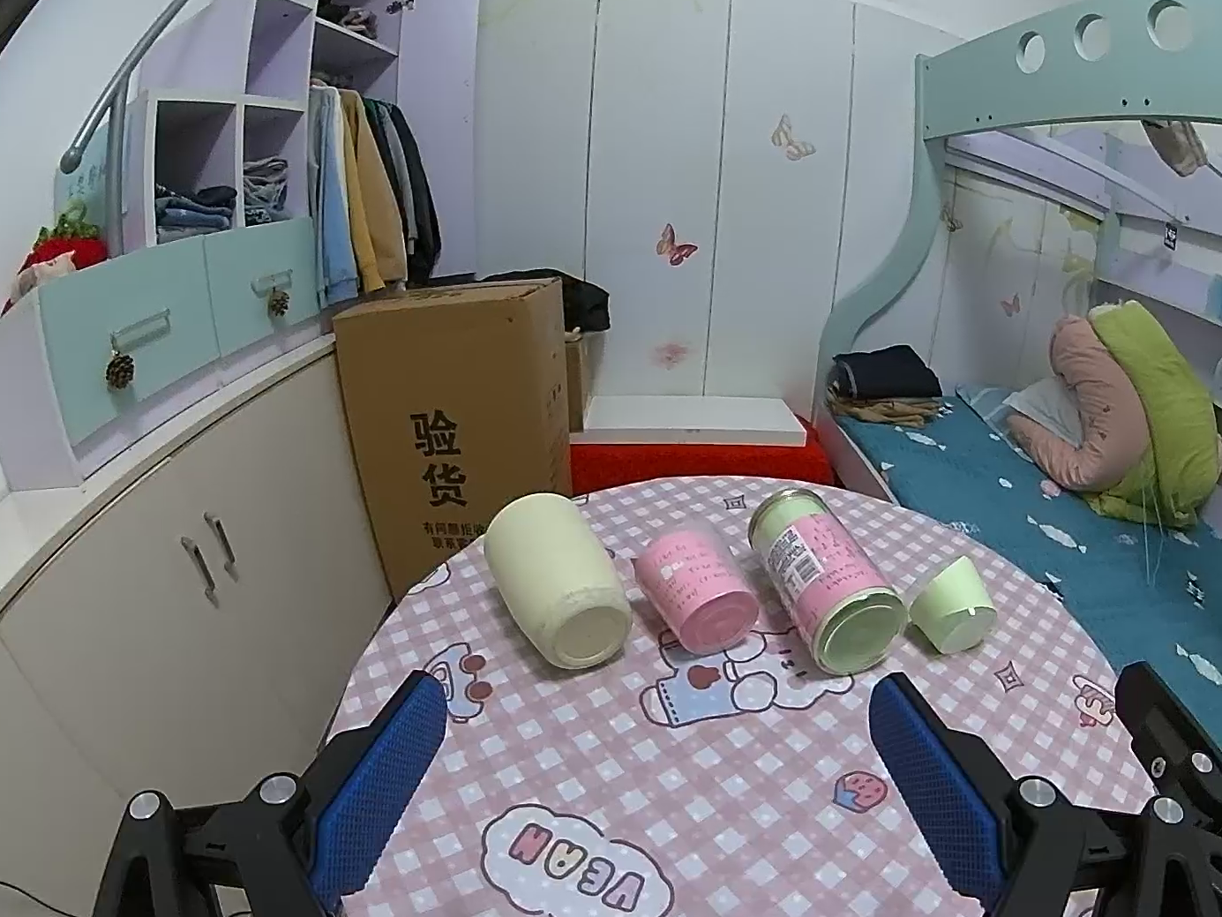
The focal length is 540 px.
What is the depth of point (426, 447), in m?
1.07
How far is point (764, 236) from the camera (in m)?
1.49
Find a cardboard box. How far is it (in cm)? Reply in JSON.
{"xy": [576, 345], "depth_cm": 136.6}
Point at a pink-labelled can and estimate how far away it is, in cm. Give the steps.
Location: (689, 575)
Edge pixels: (662, 534), (737, 642)
Apparent span = √((737 - 662)² + (642 - 534)²) = 131 px
Physical span ≈ 8.7 cm
Depth = focal length · physical span / apparent span = 540 · 8.7 / 131 = 35.9 cm
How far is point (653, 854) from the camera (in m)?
0.23
